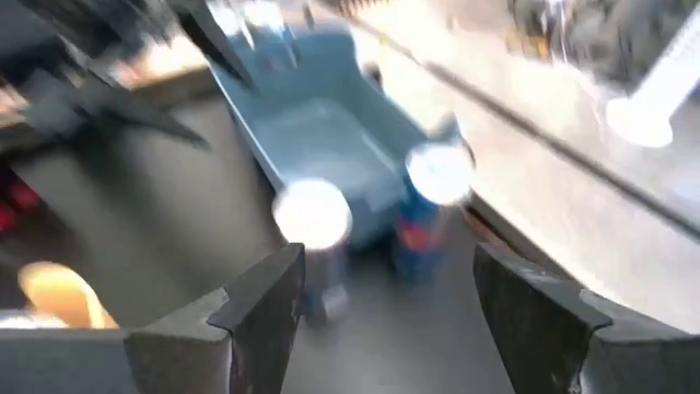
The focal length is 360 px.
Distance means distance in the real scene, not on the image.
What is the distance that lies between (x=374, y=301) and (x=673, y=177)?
196.1 cm

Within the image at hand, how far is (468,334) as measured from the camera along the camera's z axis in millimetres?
339

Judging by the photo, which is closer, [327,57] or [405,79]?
[327,57]

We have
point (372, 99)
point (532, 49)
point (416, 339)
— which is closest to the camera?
point (416, 339)

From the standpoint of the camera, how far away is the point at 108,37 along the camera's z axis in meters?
0.24

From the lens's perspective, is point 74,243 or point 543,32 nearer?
point 74,243

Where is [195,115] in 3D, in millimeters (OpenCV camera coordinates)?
(-245, -128, 540)

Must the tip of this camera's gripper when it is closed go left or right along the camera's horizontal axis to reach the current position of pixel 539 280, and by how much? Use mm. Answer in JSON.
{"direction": "right", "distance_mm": 30}

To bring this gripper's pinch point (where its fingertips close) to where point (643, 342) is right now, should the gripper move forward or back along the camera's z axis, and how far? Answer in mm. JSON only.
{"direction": "back", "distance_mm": 57}

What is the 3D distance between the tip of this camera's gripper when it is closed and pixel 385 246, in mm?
292

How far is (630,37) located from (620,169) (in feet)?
4.37

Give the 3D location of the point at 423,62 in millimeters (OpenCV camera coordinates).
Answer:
(437, -863, 2239)

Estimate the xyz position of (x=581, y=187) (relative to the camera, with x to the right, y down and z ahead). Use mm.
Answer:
(1023, -51, 1586)

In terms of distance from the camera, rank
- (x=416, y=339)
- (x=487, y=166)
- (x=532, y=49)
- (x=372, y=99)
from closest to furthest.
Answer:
(x=416, y=339) → (x=372, y=99) → (x=487, y=166) → (x=532, y=49)

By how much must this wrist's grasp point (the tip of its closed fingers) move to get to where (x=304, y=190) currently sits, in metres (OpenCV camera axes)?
(-0.047, -0.024, 0.150)

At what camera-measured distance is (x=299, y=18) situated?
8.452 ft

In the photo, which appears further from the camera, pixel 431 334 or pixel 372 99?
pixel 372 99

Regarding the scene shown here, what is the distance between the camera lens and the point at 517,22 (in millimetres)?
2629

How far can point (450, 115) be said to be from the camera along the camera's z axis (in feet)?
6.23

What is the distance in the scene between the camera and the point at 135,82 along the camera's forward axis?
55.1cm

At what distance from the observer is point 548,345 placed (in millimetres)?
70

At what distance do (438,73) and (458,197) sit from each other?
82.02 inches

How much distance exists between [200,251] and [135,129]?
254 mm

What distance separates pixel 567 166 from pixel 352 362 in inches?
67.27

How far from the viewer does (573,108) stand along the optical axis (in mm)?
1968

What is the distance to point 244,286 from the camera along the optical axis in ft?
0.24

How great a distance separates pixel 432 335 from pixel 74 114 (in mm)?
340
